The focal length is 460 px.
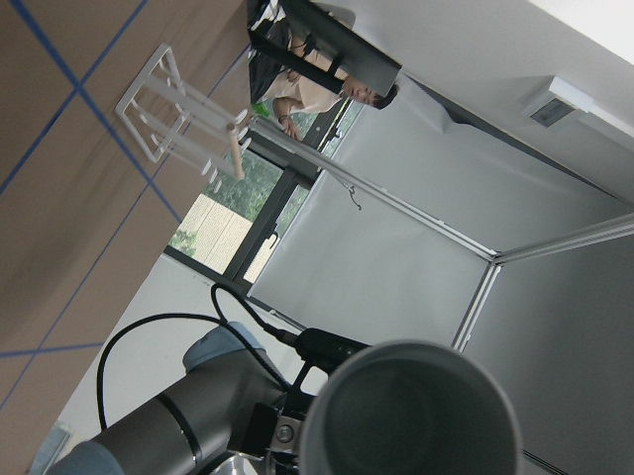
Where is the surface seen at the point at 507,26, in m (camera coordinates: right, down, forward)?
(0.931, -1.049, 2.250)

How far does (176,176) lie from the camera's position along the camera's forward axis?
1.127 metres

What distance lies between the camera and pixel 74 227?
2.570 ft

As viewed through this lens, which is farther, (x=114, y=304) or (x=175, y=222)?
(x=175, y=222)

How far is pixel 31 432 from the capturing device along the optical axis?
1103 mm

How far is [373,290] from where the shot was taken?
2.767 meters

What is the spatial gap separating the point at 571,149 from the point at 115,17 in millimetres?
2922

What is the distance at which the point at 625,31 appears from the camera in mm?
2083

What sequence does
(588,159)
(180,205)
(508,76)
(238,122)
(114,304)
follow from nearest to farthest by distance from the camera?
(238,122) → (114,304) → (180,205) → (508,76) → (588,159)

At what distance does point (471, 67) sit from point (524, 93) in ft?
1.098

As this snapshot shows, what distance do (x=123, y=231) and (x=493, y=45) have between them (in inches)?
86.17

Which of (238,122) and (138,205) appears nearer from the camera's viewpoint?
(238,122)

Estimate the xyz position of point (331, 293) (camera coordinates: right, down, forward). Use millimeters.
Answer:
(82, 318, 2741)

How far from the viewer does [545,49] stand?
225.9 centimetres

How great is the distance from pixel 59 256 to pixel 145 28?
40.7 centimetres

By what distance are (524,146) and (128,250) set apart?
9.040ft

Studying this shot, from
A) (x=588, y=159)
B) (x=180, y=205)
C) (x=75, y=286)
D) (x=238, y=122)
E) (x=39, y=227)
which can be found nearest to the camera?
(x=39, y=227)

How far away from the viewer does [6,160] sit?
1.782ft

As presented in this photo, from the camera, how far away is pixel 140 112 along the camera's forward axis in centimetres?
75.6

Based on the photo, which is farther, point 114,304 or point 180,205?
point 180,205

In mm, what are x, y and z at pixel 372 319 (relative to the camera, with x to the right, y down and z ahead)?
(330, 472, 2746)

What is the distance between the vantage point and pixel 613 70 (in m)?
2.158

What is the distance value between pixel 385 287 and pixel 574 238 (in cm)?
175.4
